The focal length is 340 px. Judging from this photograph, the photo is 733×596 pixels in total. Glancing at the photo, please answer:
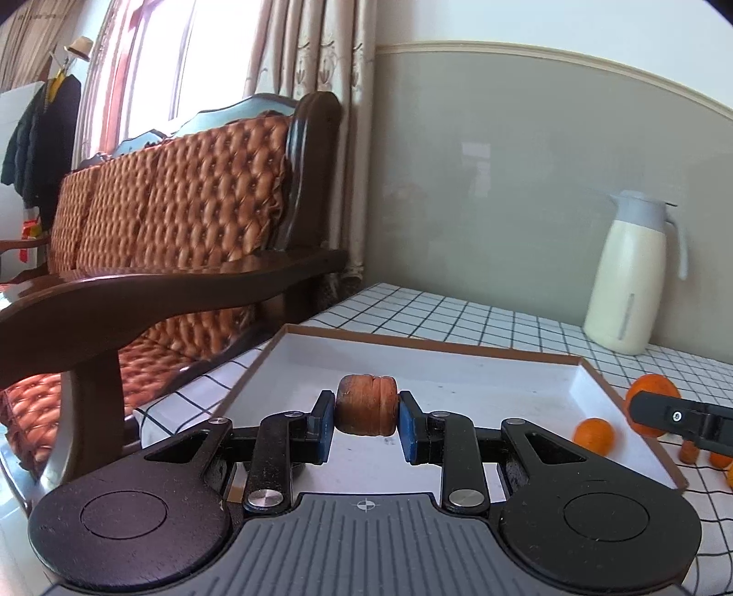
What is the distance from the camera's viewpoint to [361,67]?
59.9 centimetres

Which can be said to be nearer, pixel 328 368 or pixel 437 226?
pixel 328 368

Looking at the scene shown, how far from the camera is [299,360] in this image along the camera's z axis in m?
0.354

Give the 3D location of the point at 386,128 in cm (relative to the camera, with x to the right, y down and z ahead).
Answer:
(4.4, -41.3, 67.1)

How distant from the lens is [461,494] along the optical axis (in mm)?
62

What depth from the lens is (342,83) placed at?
24.34 inches

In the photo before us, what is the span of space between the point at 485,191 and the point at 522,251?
142 mm

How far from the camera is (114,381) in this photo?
0.298 metres

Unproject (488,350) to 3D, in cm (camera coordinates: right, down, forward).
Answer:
(12.6, 3.5, 33.9)

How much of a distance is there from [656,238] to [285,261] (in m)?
0.622

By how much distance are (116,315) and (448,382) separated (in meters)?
0.342

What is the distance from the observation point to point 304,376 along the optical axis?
1.116 ft

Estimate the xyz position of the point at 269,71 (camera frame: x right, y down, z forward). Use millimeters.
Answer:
(-234, -591, 647)

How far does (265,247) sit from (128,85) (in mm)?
1636

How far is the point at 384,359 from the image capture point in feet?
1.147

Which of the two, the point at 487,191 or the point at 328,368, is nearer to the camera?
the point at 328,368

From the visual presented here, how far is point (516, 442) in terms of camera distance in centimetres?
8.0

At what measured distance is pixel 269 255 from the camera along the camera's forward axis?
0.571 metres

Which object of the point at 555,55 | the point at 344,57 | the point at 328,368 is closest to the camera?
the point at 328,368

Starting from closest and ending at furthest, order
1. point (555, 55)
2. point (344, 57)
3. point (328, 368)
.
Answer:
point (328, 368) → point (555, 55) → point (344, 57)

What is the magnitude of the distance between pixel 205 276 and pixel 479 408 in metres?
0.336

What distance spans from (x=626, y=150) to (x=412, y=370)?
617 millimetres
